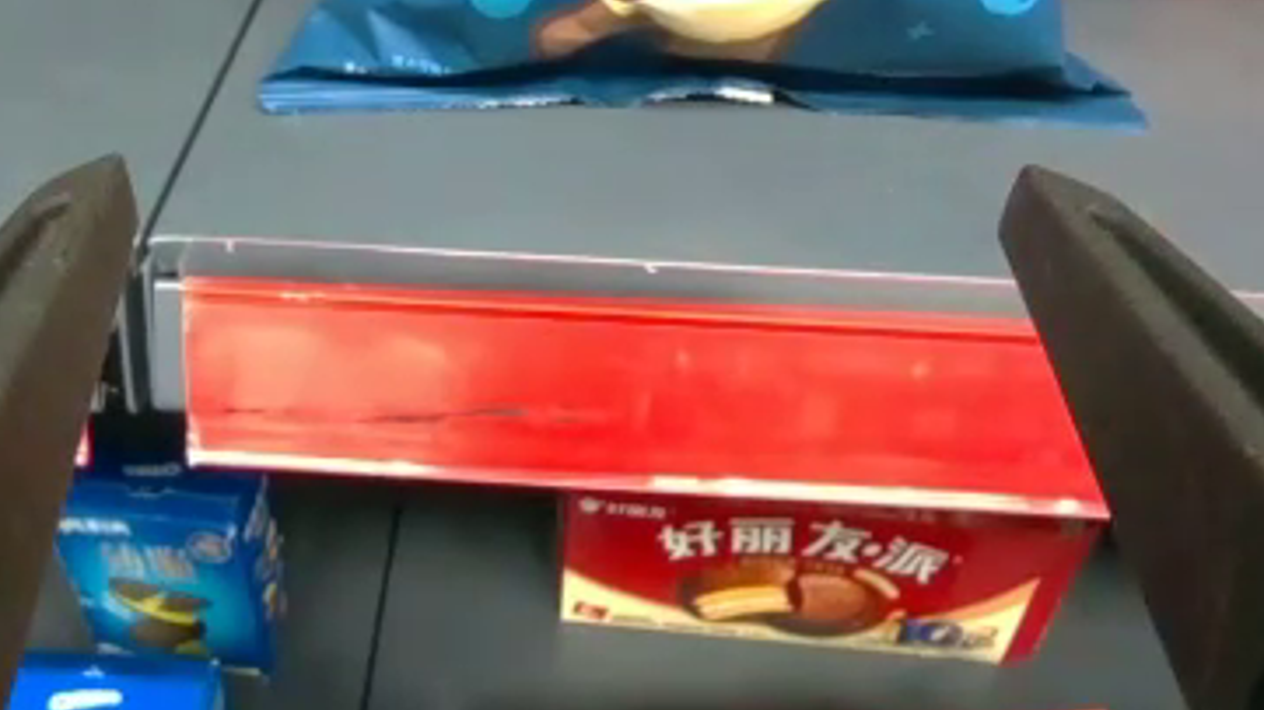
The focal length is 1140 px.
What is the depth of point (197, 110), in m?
0.285
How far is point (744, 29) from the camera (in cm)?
26.2
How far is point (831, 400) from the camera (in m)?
0.230
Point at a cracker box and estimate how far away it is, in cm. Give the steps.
Location: (915, 582)
Endpoints: (564, 556), (1064, 593)
Apparent size = √((1064 - 564)² + (593 - 556)²) = 501 px
Real size ≈ 24.3 cm
Distance from the camera = focal length × real size / apparent size = 1140 × 24.3 / 501 = 55.3 cm
